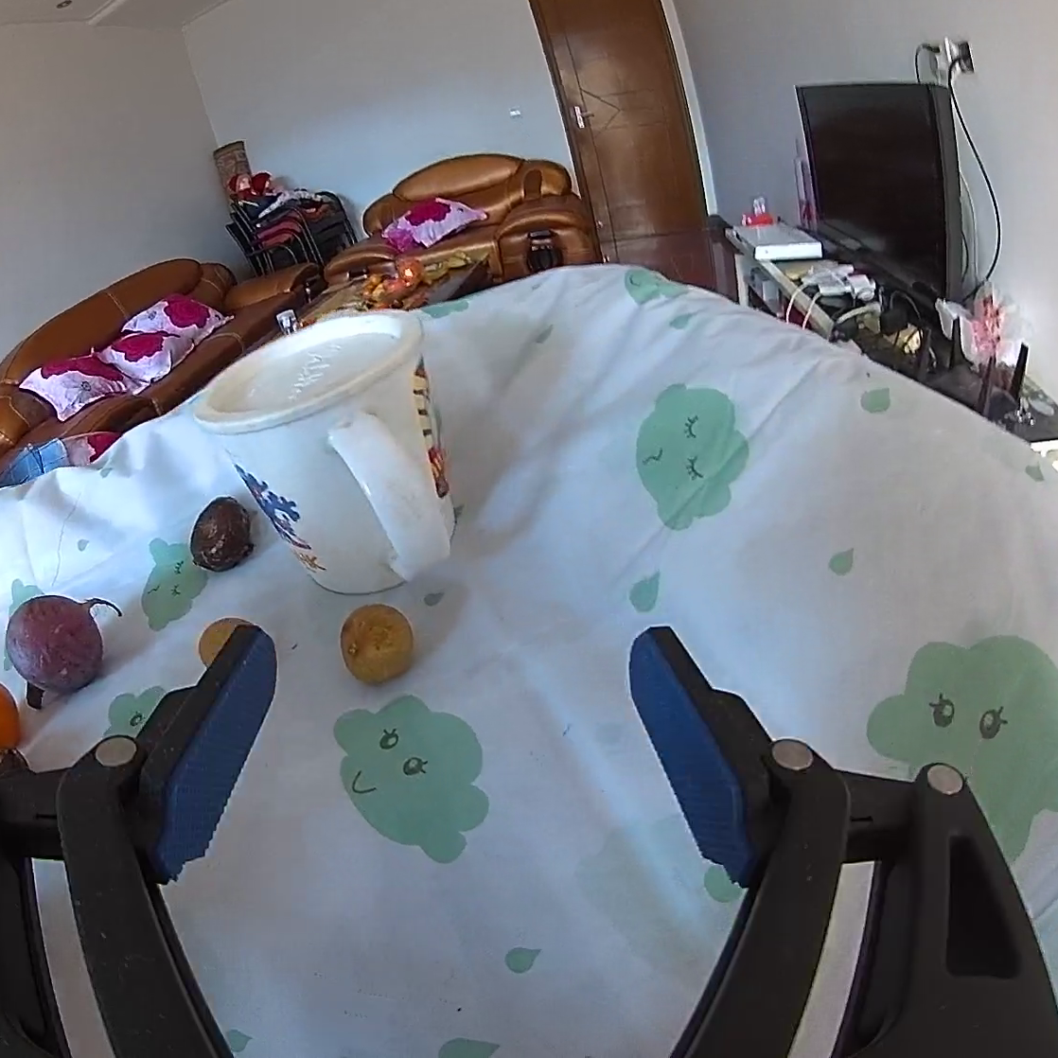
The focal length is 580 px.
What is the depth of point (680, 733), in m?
0.083
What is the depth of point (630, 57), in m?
3.066
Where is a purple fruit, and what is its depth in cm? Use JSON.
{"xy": [56, 645], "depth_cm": 21.4}
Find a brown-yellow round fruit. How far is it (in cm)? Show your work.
Pixel: (377, 641)
Edge pixels: (367, 605), (386, 681)
Apparent size = √((386 − 367)² + (681 − 605)²) = 78 px
True size ≈ 2.8 cm
Distance from the camera = focal length × true size / apparent size = 580 × 2.8 / 78 = 20.8 cm
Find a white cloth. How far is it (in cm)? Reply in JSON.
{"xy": [661, 453], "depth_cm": 21.7}
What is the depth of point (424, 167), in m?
3.534
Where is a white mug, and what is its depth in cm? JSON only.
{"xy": [325, 419], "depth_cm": 19.6}
